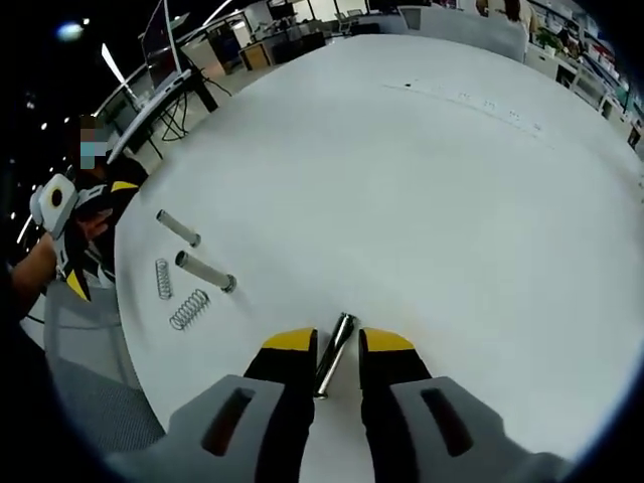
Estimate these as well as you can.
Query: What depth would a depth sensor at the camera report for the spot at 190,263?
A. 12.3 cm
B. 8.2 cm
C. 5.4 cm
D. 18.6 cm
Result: A
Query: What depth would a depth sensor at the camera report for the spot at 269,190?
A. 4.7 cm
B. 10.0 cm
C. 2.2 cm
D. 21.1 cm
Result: D
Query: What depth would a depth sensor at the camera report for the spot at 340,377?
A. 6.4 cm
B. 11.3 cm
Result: B
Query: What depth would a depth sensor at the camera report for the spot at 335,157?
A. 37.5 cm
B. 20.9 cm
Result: B
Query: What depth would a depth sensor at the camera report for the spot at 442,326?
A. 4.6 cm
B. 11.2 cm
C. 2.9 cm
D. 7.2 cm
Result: B
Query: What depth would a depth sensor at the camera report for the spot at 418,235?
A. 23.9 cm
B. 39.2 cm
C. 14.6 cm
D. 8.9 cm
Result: C
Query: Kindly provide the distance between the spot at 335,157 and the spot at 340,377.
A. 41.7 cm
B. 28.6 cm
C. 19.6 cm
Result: C
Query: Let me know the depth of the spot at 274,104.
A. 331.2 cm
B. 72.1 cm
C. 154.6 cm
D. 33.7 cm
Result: D
